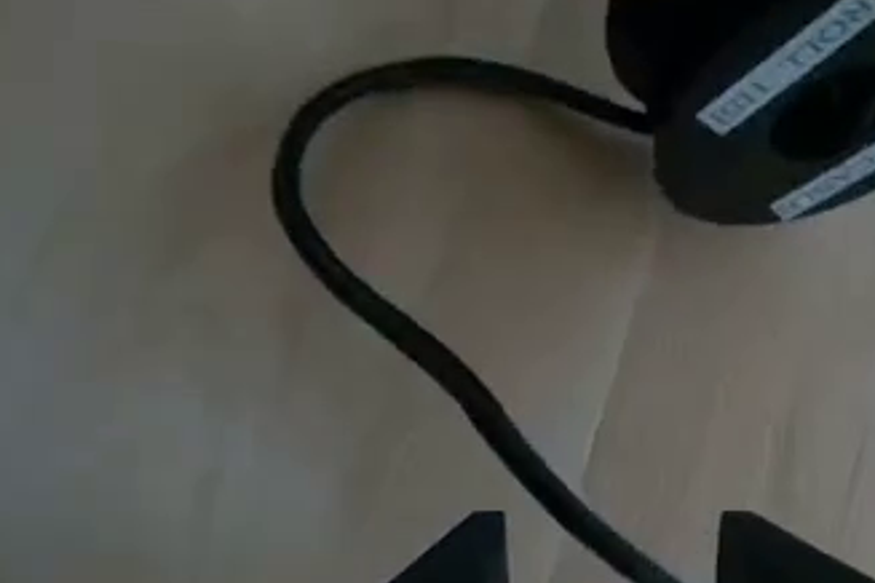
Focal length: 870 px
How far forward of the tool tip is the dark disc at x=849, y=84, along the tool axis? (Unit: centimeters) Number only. 6.8
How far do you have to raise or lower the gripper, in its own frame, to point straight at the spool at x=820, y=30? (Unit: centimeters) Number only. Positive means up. 6.2
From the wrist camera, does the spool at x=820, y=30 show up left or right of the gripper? right
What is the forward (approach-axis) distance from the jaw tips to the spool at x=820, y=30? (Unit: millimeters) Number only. 52
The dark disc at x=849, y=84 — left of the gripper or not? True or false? false
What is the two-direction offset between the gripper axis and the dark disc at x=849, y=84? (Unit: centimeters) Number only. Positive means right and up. (4.6, 5.4)
